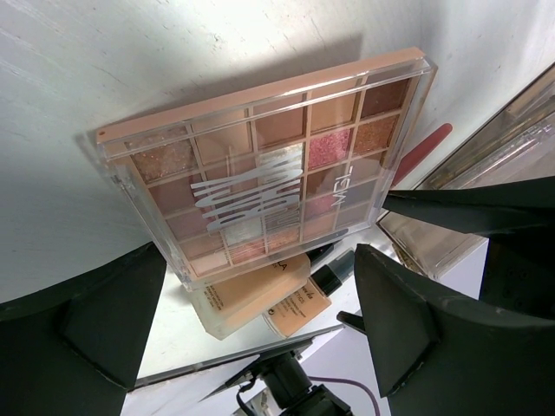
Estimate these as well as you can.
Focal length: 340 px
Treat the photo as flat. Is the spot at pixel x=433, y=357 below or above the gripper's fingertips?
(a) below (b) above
(a)
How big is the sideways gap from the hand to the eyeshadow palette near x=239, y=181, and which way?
left: 0.6 centimeters
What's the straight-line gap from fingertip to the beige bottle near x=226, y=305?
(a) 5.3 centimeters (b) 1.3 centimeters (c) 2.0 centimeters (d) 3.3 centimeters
(a)
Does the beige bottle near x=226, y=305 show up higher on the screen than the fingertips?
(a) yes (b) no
(b)
